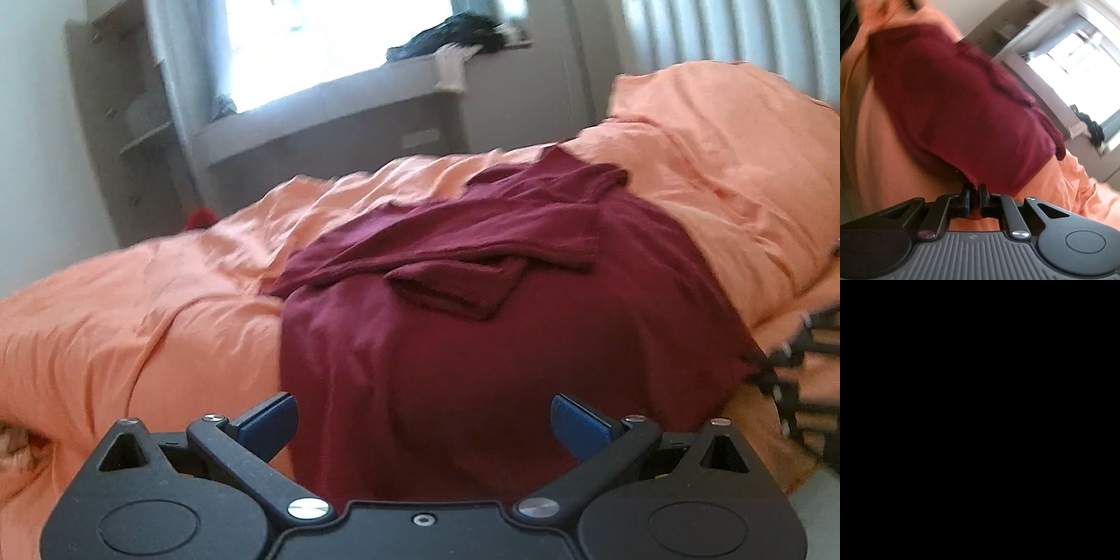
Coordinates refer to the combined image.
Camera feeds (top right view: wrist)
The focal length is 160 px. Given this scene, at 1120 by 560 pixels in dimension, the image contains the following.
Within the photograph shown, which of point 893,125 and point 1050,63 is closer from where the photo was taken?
point 893,125

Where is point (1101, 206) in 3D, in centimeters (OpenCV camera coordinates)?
(38.0, 19.8, 35.4)

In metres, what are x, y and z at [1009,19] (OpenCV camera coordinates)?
(0.464, -1.843, 1.906)

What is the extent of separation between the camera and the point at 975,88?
0.637ft

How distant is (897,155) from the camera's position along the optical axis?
14.4 centimetres

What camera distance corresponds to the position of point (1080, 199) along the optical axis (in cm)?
33.2

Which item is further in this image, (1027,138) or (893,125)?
(1027,138)

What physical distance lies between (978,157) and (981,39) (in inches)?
94.69

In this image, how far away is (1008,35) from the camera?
1.961m

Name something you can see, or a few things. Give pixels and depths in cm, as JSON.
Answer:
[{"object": "T-shirt", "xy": [961, 107], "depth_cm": 18.7}, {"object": "duvet", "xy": [885, 172], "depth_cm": 13.0}]

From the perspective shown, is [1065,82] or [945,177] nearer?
[945,177]

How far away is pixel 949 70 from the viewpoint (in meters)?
0.191

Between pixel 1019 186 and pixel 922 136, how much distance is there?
0.122 m

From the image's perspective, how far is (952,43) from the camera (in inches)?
8.81

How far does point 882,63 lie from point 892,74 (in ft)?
0.099

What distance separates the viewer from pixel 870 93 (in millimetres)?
158

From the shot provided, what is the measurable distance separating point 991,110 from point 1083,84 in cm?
282.5

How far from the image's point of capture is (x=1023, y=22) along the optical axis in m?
2.050
